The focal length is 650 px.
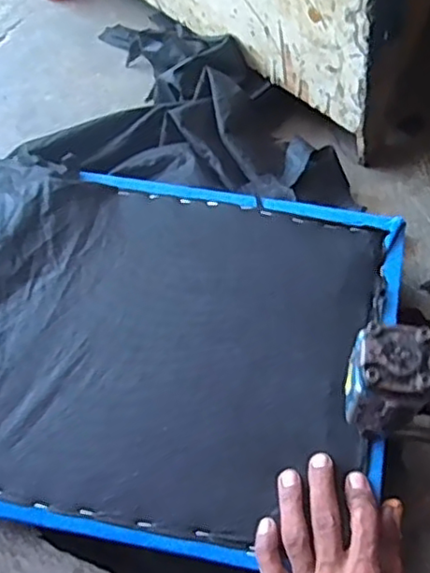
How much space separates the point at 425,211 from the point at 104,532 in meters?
0.45

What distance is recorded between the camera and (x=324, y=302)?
55.1 cm

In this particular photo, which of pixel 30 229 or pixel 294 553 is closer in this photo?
pixel 294 553

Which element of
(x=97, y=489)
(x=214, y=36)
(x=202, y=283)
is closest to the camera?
(x=97, y=489)

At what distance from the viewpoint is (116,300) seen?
0.56 m

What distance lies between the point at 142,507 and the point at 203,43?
51.6 cm

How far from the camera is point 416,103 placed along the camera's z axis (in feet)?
2.35

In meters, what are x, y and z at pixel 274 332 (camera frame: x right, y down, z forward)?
(0.050, 0.039, 0.543)

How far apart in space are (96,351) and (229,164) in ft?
0.81

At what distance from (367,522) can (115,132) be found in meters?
0.46

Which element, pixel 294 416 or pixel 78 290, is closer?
pixel 294 416

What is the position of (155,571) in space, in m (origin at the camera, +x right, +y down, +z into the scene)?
(-0.048, 0.231, 0.528)

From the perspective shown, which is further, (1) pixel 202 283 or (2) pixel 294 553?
(1) pixel 202 283

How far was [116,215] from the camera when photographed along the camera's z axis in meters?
0.60

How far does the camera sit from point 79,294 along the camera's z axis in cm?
56.5

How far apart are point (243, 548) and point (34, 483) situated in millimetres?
169

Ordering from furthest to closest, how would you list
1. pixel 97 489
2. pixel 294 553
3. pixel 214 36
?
1. pixel 214 36
2. pixel 97 489
3. pixel 294 553

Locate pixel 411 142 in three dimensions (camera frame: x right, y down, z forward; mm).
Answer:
(222, -162, 718)

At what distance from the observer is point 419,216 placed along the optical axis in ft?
2.23

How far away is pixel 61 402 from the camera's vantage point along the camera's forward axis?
0.53m

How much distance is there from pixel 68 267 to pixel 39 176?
9.6 cm

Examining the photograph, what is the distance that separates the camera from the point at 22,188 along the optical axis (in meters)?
0.60

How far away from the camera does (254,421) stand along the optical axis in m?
0.52
